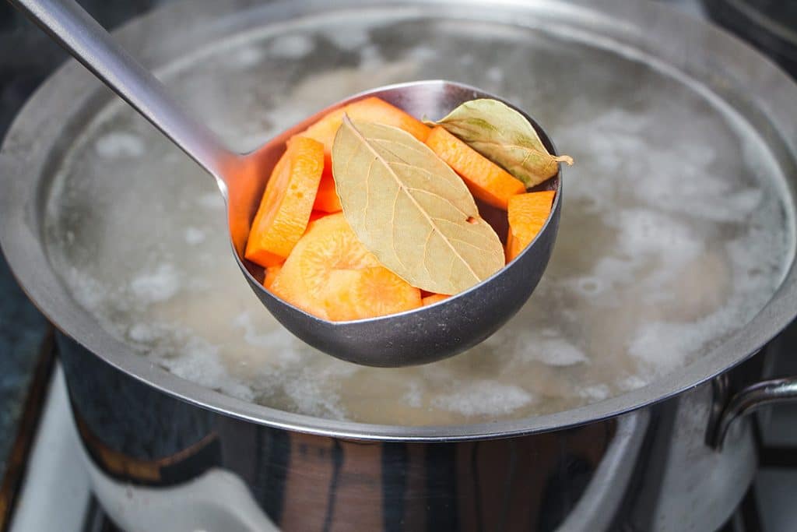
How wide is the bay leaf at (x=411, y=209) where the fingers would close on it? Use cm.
2.8 cm
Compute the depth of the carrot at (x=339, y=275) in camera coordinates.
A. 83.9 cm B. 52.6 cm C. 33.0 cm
C
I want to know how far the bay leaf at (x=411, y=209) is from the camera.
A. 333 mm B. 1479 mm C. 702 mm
A
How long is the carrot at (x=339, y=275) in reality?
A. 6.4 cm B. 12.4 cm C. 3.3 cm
C
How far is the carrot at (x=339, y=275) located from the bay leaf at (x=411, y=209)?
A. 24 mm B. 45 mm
A
